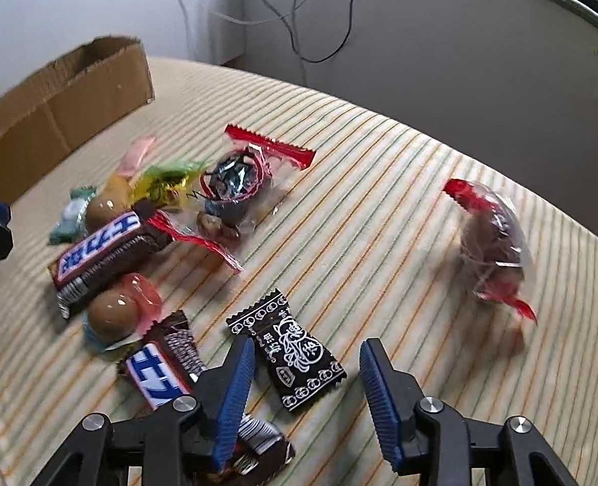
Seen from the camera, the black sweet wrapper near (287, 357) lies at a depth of 12 cm.
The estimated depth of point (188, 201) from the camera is 17 cm.
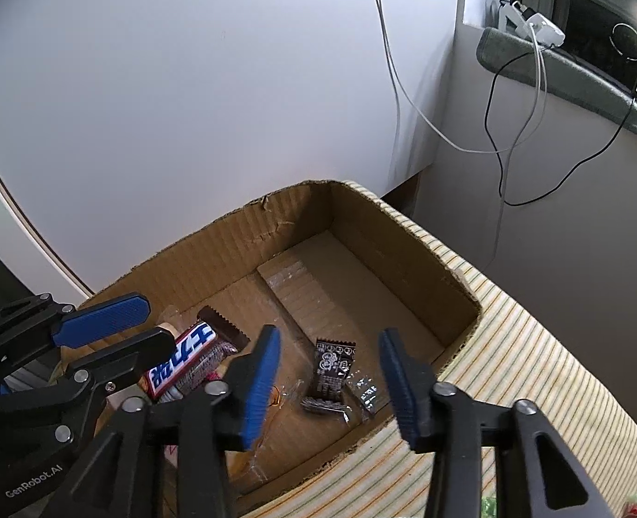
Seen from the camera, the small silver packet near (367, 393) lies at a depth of 18 cm.
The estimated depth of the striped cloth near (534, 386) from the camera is 16 cm.
